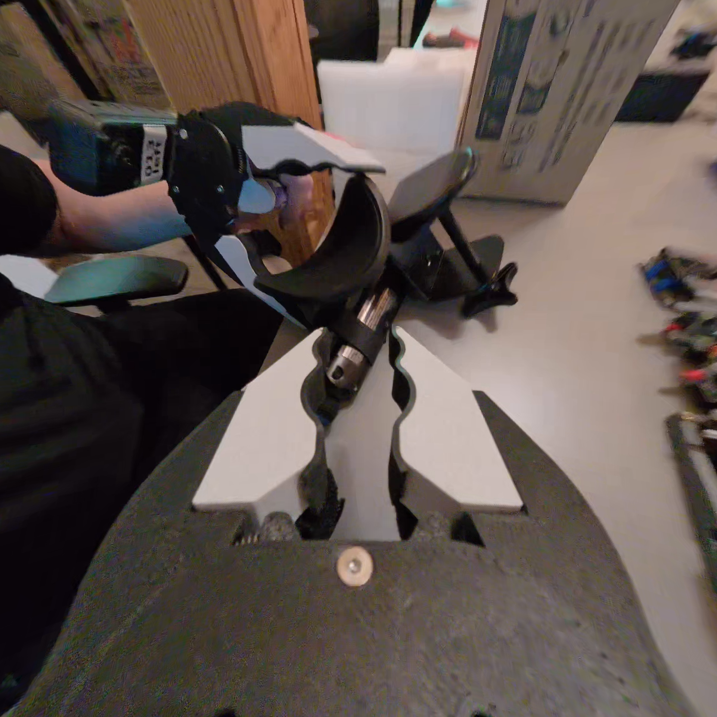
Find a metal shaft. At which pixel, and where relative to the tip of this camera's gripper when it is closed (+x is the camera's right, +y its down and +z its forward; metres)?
(345, 365), offset (-0.009, 0.019, 0.054)

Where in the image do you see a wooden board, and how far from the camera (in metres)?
[232,58], 0.386 metres

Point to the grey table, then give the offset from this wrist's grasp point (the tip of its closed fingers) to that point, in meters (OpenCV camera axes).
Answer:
(543,310), offset (0.164, -0.028, 0.114)

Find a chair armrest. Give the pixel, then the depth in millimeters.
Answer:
(116, 275), 502 millimeters

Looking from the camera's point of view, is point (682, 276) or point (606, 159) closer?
point (682, 276)

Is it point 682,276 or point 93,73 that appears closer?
point 682,276

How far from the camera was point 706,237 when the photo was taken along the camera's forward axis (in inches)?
11.69

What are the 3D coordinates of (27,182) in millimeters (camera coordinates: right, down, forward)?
(-330, -176, 300)

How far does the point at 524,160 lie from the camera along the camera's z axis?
0.308m

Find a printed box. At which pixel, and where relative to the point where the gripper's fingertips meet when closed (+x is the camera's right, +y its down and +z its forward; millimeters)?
(543,97), offset (162, -215, 112)

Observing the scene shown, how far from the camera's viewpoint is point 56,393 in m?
0.259

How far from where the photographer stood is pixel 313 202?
1.954 ft

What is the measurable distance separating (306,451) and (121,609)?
0.130ft

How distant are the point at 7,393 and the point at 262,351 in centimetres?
22.7

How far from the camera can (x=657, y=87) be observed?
38.7cm

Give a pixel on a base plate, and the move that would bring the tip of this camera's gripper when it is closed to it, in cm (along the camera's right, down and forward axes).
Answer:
[487, 254], offset (10.6, -7.1, 9.7)

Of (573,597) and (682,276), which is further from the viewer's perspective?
(682,276)

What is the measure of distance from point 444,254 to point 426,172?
0.076 meters

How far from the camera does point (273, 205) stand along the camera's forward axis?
10.20 inches

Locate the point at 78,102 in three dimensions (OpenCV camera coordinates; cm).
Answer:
(-14.8, -13.5, 15.9)

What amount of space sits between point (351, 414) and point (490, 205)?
11.58 inches

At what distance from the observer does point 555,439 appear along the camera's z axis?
8.26 inches

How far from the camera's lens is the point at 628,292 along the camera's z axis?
0.885ft
